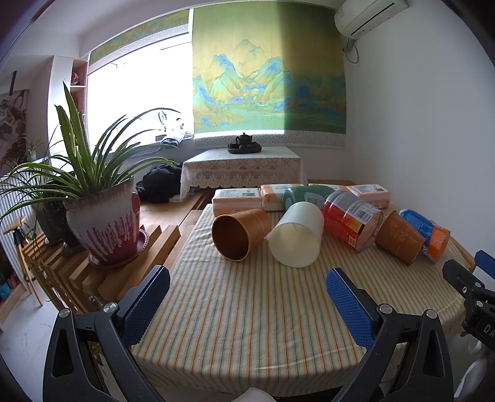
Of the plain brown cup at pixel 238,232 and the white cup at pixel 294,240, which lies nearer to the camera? The white cup
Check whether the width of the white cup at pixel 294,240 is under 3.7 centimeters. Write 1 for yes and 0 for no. 0
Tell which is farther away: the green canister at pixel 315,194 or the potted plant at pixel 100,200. The green canister
